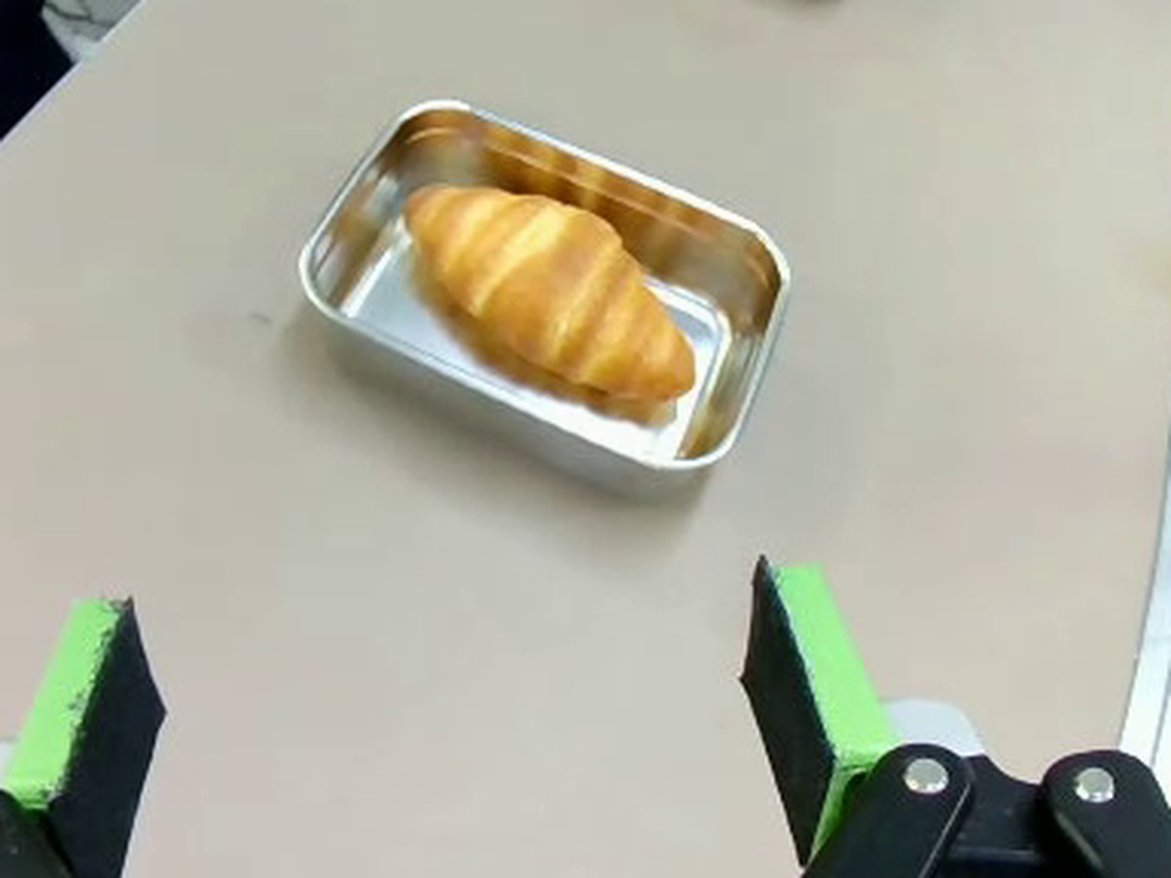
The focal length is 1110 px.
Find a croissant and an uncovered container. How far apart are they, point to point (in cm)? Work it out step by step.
Croissant: pixel (541, 275), depth ~ 45.6 cm
Uncovered container: pixel (718, 269), depth ~ 47.8 cm
Difference across the image ~ 8.2 cm
Depth difference = 47.8 - 45.6 = 2.2 cm
Distance = sqrt(difference across the image**2 + depth difference**2) = sqrt(8.2**2 + 2.2**2) = 8.5 cm
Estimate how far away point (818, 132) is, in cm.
56.8
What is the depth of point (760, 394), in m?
0.477
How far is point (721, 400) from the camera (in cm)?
46.0
